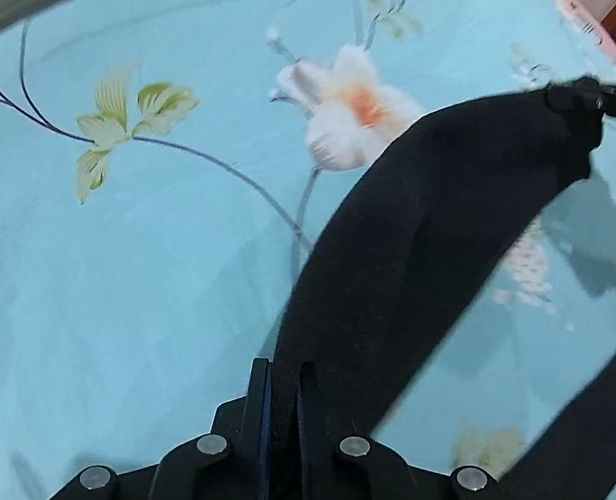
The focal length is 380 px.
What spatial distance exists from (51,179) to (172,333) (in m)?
0.101

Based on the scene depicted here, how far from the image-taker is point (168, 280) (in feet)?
0.590

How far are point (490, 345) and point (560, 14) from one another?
0.618 metres

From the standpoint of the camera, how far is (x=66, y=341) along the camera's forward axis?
0.152 meters

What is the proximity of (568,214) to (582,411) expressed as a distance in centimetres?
18.2

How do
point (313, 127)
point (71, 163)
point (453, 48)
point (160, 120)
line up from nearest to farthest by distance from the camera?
1. point (71, 163)
2. point (160, 120)
3. point (313, 127)
4. point (453, 48)

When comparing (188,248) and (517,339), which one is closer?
(188,248)

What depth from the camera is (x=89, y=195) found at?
6.54 inches

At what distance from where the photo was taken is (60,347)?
15.0cm

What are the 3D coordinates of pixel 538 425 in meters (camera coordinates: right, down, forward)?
(0.180, 0.130, 0.229)

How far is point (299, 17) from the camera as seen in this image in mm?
240

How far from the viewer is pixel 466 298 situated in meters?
0.213

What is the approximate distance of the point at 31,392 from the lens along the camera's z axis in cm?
14.0

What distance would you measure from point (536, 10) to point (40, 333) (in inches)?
26.73

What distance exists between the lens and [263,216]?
0.683ft

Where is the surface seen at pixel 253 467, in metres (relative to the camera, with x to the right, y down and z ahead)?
(-0.011, 0.046, 0.071)

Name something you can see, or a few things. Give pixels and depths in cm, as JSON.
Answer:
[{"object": "turquoise floral bedsheet", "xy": [58, 304], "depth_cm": 15.3}]

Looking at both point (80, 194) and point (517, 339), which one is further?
point (517, 339)
